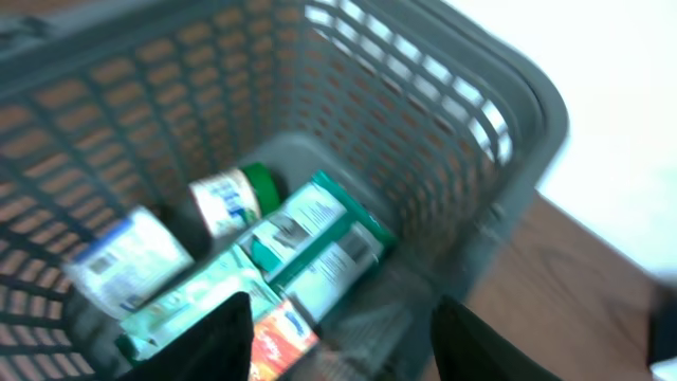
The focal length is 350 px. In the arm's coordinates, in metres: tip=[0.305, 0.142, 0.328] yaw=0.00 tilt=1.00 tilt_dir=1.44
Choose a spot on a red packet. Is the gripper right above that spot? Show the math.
Red packet: at (286, 338)
Spot straight below the gripper: (278, 369)
Gap right in the image ≈ 0.005 m
Gap up in the image ≈ 0.028 m
Image right, in the arm's axes = (cos(yaw), sin(yaw)) = (cos(0.00), sin(0.00)) = (1.000, 0.000)
Image up, in the arm's axes = (-sin(yaw), cos(yaw)) = (0.000, 1.000)
Move = gap right × image right + gap up × image up = 0.005 × (1.000, 0.000) + 0.028 × (0.000, 1.000) = (0.005, 0.028) m
New position = tip + move = (0.305, 0.142) + (0.005, 0.028) = (0.310, 0.170) m
Distance to move = √(0.005² + 0.028²) = 0.028 m
Lined up (within 0.02 m)? 0.028 ≥ 0.02, so no
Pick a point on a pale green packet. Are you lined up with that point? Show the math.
Pale green packet: at (153, 326)
Spot straight below the gripper: (278, 369)
Gap right in the image ≈ -0.122 m
Gap up in the image ≈ 0.034 m
Image right, in the arm's axes = (cos(yaw), sin(yaw)) = (cos(0.00), sin(0.00)) = (1.000, 0.000)
Image up, in the arm's axes = (-sin(yaw), cos(yaw)) = (0.000, 1.000)
Move = gap right × image right + gap up × image up = -0.122 × (1.000, 0.000) + 0.034 × (0.000, 1.000) = (-0.122, 0.034) m
New position = tip + move = (0.305, 0.142) + (-0.122, 0.034) = (0.183, 0.176) m
Distance to move = √((-0.122)² + 0.034²) = 0.127 m
Lined up (within 0.02 m)? 0.127 ≥ 0.02, so no
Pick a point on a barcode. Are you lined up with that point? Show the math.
Barcode: at (353, 243)
Spot straight below the gripper: (278, 369)
Gap right in the image ≈ 0.080 m
Gap up in the image ≈ 0.142 m
Image right, in the arm's axes = (cos(yaw), sin(yaw)) = (cos(0.00), sin(0.00)) = (1.000, 0.000)
Image up, in the arm's axes = (-sin(yaw), cos(yaw)) = (0.000, 1.000)
Move = gap right × image right + gap up × image up = 0.080 × (1.000, 0.000) + 0.142 × (0.000, 1.000) = (0.080, 0.142) m
New position = tip + move = (0.305, 0.142) + (0.080, 0.142) = (0.385, 0.284) m
Distance to move = √(0.080² + 0.142²) = 0.163 m
Lined up (within 0.02 m)? 0.163 ≥ 0.02, so no
